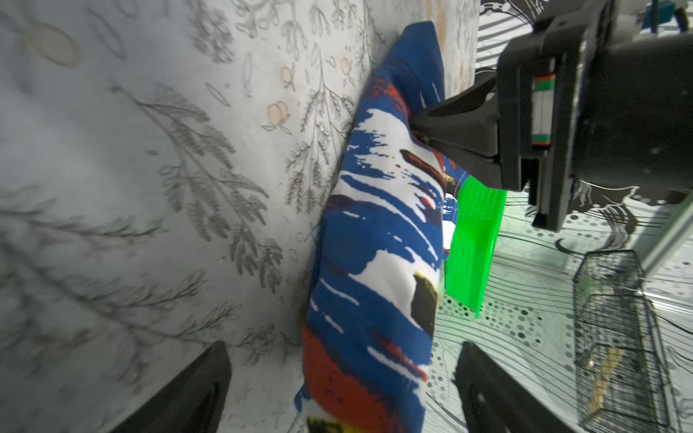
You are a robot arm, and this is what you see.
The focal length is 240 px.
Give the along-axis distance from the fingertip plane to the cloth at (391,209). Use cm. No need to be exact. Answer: 6 centimeters.
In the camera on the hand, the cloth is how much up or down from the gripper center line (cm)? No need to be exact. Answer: Up 3 centimeters.
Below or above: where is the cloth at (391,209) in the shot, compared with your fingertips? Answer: Above.
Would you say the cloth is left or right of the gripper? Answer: Right.
